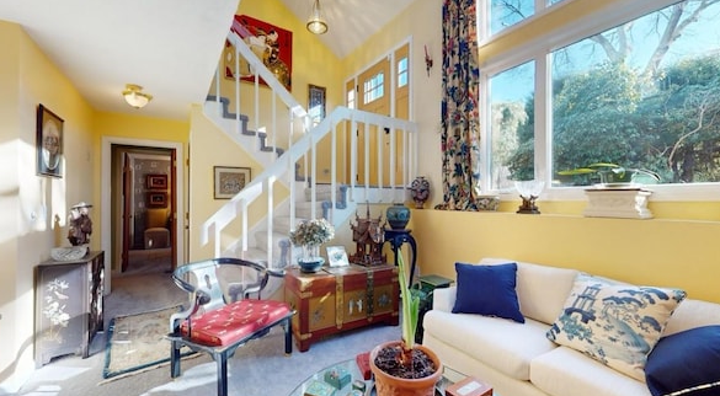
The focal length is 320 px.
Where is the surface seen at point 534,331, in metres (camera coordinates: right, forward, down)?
(1.05, 1.97, 0.80)

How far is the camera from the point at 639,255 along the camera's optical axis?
1.98 m

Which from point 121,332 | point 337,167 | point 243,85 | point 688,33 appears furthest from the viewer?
point 337,167

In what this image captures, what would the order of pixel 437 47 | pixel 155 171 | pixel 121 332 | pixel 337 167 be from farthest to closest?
pixel 155 171
pixel 337 167
pixel 437 47
pixel 121 332

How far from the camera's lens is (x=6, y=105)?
202cm

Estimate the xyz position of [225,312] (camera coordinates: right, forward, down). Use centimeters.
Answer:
(-96, 229, 82)

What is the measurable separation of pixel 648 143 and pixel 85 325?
4308 millimetres

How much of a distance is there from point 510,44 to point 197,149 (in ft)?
11.7

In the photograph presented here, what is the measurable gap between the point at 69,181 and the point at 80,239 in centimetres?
85

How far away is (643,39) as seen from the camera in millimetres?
2235

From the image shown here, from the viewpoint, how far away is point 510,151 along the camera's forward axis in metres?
3.10

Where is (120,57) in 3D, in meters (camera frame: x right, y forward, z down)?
(-1.90, 2.47, -1.12)

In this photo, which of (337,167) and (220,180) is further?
(337,167)

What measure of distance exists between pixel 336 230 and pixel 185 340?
1.73 meters

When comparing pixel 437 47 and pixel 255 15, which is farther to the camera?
pixel 255 15

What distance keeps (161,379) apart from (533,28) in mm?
4011

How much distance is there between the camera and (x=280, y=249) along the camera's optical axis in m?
3.12

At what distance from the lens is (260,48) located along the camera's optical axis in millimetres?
4914

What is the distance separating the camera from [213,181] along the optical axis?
391 cm

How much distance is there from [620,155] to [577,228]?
0.64 m

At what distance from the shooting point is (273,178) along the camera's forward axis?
3.01m

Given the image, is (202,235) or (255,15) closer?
(202,235)

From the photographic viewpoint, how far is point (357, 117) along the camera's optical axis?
11.5 feet
